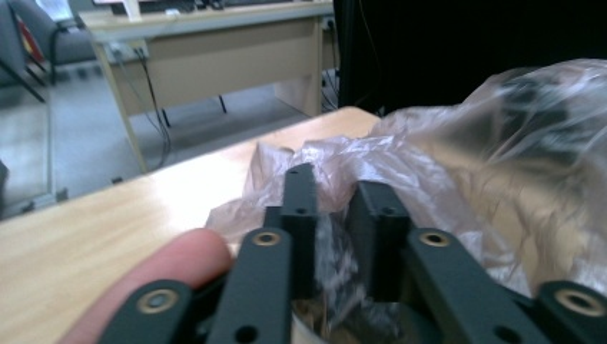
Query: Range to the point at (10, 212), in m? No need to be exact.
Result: 1.4
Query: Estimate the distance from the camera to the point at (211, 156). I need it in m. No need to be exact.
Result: 0.6
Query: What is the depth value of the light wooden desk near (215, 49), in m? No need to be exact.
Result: 1.6
